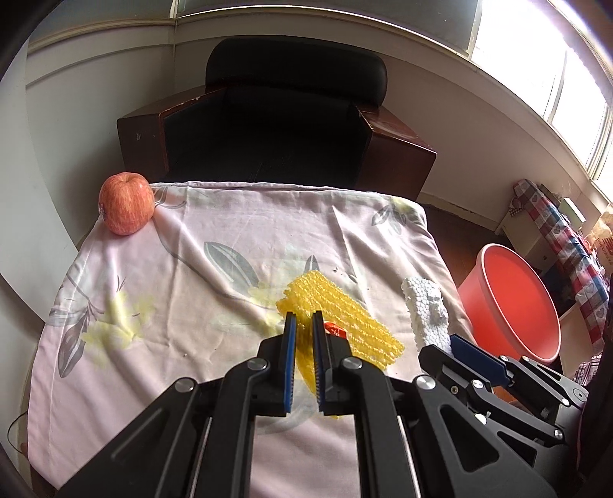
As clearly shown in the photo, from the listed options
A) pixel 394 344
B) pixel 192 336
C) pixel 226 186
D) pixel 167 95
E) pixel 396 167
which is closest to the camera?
pixel 394 344

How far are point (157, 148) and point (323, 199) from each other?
0.530 metres

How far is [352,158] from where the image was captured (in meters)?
0.626

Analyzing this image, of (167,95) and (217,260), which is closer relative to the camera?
(217,260)

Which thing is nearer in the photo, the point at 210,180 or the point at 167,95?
the point at 210,180

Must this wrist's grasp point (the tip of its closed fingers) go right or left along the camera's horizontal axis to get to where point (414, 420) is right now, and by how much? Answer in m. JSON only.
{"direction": "right", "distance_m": 0.036}

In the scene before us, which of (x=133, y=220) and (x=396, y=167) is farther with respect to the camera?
(x=396, y=167)

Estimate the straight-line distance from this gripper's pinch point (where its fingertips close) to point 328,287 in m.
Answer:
0.026

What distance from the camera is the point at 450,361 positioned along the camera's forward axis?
110mm

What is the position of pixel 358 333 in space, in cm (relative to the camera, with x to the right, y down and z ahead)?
(3.1, 4.2, 12.8)

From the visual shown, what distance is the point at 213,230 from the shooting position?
0.275 meters

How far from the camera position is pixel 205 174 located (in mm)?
583

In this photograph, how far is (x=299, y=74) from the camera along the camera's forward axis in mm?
757

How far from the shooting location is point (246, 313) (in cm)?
21.1

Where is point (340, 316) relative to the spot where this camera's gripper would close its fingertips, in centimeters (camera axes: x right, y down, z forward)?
(2.0, -0.2, 0.1)

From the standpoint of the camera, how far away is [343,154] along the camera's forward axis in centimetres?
76.3

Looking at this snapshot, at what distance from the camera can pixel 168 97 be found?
603 millimetres

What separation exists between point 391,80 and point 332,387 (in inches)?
51.53

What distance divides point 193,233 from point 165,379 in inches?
6.86

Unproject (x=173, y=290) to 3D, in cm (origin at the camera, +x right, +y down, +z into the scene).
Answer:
(-13.3, 3.1, 21.2)

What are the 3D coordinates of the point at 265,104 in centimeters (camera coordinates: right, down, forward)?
(-16.0, -63.3, 80.3)

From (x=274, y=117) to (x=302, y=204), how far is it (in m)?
0.720

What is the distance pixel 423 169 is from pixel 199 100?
2.389 feet

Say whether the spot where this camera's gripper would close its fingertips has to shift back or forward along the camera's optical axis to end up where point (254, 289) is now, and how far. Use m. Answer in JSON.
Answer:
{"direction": "forward", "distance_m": 0.101}

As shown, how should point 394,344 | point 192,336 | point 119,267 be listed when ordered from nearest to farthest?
point 394,344
point 192,336
point 119,267

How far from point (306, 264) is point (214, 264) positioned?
101 millimetres

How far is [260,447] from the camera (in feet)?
0.440
